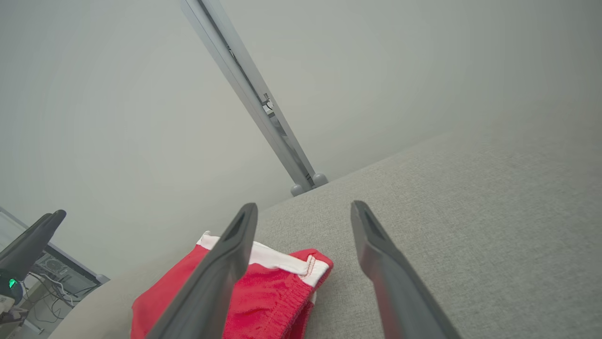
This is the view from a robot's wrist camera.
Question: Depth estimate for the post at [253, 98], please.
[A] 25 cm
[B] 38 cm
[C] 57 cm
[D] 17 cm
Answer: C

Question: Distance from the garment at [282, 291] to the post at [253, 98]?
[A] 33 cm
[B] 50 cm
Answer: B

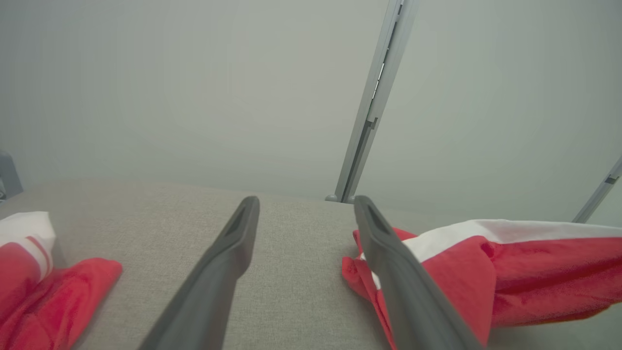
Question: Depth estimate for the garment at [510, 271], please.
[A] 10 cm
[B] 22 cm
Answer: B

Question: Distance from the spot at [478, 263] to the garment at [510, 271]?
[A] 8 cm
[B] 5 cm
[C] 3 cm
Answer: C

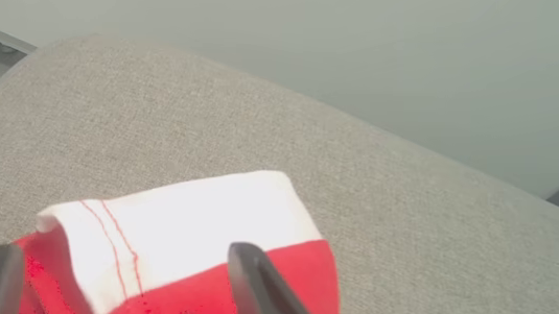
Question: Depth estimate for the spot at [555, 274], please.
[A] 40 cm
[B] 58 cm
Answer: A

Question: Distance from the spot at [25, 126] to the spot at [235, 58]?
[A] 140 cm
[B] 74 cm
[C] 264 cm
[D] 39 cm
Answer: D

